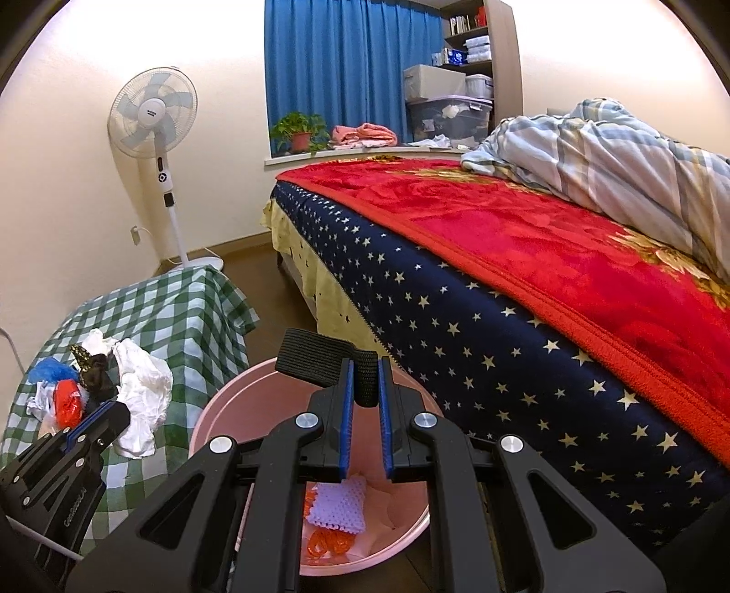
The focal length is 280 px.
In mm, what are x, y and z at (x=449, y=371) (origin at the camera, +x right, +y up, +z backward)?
(72, -61, -224)

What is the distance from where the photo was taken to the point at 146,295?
449 millimetres

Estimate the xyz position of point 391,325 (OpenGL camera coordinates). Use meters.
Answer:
(0.029, -0.027, -0.297)

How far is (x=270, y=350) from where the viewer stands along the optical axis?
840mm

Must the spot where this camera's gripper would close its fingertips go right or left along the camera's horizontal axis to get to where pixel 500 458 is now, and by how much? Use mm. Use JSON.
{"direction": "right", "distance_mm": 35}

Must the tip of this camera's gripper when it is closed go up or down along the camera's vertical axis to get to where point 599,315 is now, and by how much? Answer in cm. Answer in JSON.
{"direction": "up", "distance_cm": 2.6}

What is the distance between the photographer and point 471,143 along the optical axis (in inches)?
74.56

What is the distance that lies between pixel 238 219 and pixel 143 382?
1499 mm

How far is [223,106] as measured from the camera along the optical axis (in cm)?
109.0

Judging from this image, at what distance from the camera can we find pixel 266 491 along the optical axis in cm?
5.0

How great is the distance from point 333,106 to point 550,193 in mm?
1986

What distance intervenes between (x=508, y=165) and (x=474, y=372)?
0.680 meters

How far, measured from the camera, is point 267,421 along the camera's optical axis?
312mm

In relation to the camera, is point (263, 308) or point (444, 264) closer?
point (444, 264)

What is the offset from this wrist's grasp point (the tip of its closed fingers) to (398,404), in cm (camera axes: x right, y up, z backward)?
(1.1, 0.1, 3.9)

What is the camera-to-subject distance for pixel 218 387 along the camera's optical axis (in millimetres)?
329

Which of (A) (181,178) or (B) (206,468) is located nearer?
(B) (206,468)

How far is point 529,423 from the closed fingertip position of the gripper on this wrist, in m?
0.118

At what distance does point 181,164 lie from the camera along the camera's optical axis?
1.132 meters

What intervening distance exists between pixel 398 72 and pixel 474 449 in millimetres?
2716

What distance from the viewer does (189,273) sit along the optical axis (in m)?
0.503

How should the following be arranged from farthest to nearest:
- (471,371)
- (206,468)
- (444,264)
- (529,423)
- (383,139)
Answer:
(383,139), (444,264), (471,371), (529,423), (206,468)

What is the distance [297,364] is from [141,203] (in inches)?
62.36

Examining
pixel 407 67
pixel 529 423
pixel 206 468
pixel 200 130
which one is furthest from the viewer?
pixel 407 67

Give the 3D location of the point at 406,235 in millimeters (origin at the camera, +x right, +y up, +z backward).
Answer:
(43, 66, -279)

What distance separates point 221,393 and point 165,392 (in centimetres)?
11.6

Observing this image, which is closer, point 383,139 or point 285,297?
point 285,297
